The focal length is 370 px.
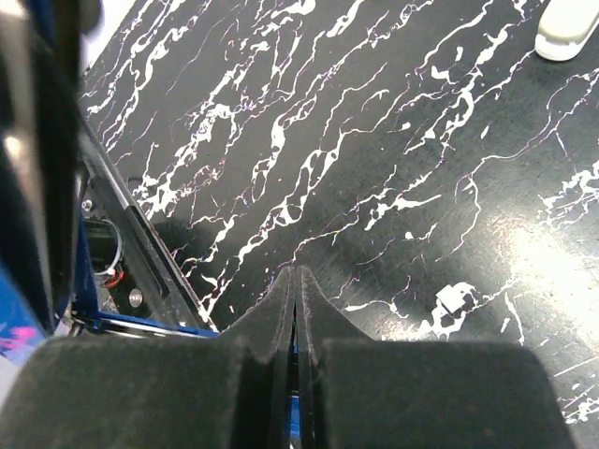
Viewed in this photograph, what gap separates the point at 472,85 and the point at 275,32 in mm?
204

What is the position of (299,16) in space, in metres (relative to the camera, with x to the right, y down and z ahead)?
(0.000, -0.211, 0.362)

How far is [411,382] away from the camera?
0.031 meters

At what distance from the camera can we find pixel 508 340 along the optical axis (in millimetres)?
251

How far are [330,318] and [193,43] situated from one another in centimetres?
43.2

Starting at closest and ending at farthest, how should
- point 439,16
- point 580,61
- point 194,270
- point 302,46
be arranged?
point 580,61 → point 439,16 → point 302,46 → point 194,270

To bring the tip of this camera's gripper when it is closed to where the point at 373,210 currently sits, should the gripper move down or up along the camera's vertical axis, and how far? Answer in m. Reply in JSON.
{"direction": "up", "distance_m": 0.034}

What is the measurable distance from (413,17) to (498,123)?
4.73 inches

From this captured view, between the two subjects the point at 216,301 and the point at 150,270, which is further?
the point at 150,270

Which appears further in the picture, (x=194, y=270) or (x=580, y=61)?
(x=194, y=270)

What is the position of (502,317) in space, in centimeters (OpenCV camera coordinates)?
(14.1, 6.2, 25.4)

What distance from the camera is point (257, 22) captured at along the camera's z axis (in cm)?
38.6

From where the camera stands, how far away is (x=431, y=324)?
0.274 meters

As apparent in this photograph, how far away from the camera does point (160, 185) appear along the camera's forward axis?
0.423 m

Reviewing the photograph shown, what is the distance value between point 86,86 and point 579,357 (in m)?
0.625

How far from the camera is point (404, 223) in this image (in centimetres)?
29.3

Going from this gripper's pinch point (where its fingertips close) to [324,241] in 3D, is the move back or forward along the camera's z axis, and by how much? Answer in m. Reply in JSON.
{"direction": "forward", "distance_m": 0.173}

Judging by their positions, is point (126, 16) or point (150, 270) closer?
point (150, 270)

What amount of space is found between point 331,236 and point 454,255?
0.328 ft

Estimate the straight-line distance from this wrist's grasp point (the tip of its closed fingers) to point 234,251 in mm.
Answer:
224

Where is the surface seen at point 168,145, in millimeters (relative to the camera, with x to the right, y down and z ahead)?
(-152, -96, 424)

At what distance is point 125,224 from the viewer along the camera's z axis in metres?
0.438

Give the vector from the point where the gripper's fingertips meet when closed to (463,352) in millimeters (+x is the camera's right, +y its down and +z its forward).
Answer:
(16, -9, -117)

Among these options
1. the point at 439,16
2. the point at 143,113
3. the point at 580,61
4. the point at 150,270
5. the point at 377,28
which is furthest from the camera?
the point at 143,113

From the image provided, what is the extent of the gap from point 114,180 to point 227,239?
7.83 inches

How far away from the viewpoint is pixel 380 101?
0.314 metres

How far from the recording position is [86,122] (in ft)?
1.645
